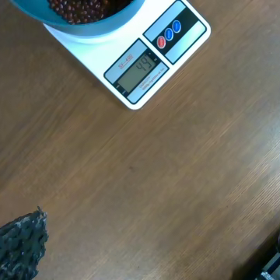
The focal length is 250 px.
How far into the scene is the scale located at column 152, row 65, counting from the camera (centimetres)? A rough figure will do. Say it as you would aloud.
Thirty-three centimetres
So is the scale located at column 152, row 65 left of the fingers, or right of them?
Left
